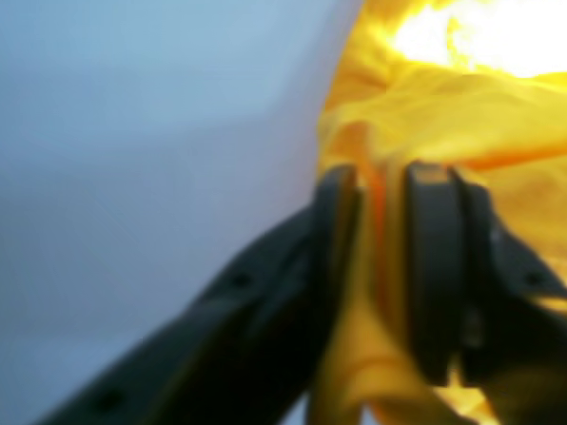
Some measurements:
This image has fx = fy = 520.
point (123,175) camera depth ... 24.3 centimeters
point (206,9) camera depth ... 24.1 centimeters
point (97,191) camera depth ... 24.6 centimeters
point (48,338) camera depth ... 24.5 centimeters
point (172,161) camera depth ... 23.8 centimeters
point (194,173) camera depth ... 23.4 centimeters
